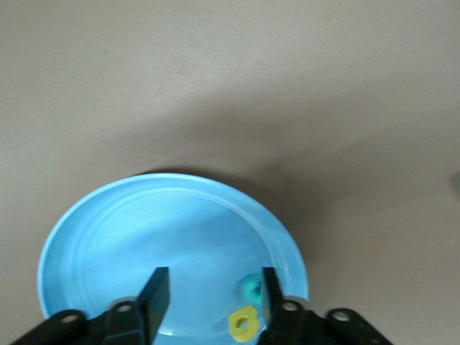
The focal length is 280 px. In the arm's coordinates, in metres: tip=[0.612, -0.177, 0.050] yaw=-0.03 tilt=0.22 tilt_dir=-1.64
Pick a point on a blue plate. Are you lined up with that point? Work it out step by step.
Blue plate: at (190, 224)
Spot straight below the gripper: (219, 236)
Gap right in the image: about -0.021 m
Gap up in the image: about 0.011 m
Image right, in the arm's axes = (cos(yaw), sin(yaw)) = (cos(-0.03), sin(-0.03)) = (1.000, -0.030)
Image up, in the arm's axes = (-sin(yaw), cos(yaw)) = (0.030, 1.000)
Move = gap right * image right + gap up * image up = -0.021 * (1.000, -0.030) + 0.011 * (0.030, 1.000) = (-0.021, 0.012) m
Target = tip + move = (0.612, -0.177) + (-0.021, 0.012) = (0.591, -0.165) m
Distance to move = sqrt((-0.021)^2 + 0.012^2) = 0.024 m
Lined up (within 0.02 m)? 0.024 >= 0.02, so no
